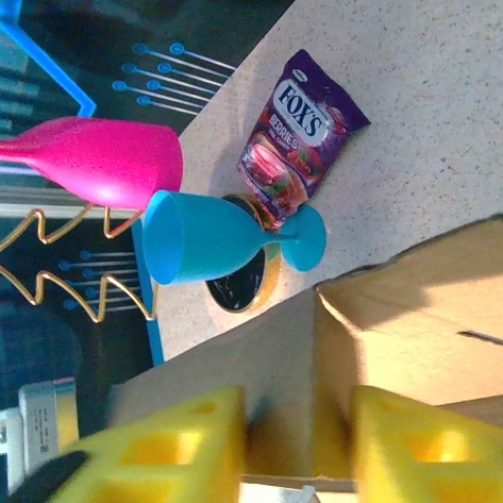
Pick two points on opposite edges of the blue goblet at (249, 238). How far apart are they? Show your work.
Actual span: about 18.5 cm
Edge pixels: (143, 238), (325, 238)
Span in the image = 325 - 143 = 182 px
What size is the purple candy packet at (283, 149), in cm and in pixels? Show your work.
Actual span: about 15.2 cm
Edge pixels: (252, 190), (336, 82)
Span in the image = sqrt((336 - 252)^2 + (190 - 82)^2) = 137 px
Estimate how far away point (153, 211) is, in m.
0.379
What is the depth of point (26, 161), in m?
0.332
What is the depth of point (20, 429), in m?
0.192
